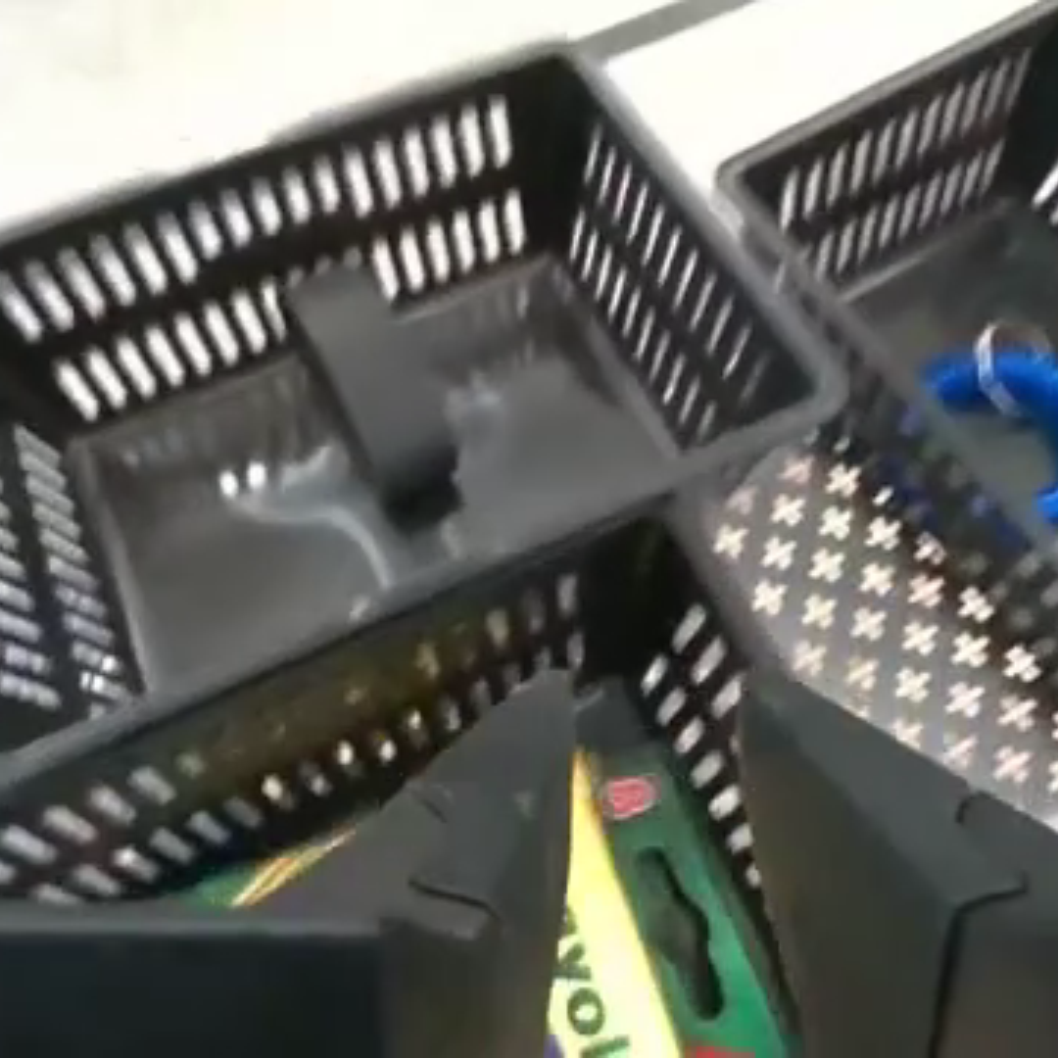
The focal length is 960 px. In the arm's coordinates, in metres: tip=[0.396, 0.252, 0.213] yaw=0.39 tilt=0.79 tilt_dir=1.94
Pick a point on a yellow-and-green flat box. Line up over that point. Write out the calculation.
Yellow-and-green flat box: pixel (612, 941)
Where the gripper would land: (625, 817)
Gap right in the picture ≈ -0.004 m
Gap up in the picture ≈ -0.022 m
Picture right, in the arm's axes = (cos(yaw), sin(yaw)) = (cos(0.39), sin(0.39)) = (0.925, 0.380)
Picture up, in the arm's axes = (-sin(yaw), cos(yaw)) = (-0.380, 0.925)
Move = gap right * picture right + gap up * picture up = -0.004 * (0.925, 0.380) + (-0.022) * (-0.380, 0.925) = (0.005, -0.022) m
Target = tip + move = (0.396, 0.252) + (0.005, -0.022) = (0.401, 0.230) m
Distance to move = sqrt(0.005^2 + (-0.022)^2) = 0.023 m
Already lined up (within 0.02 m)? 0.023 >= 0.02, so no
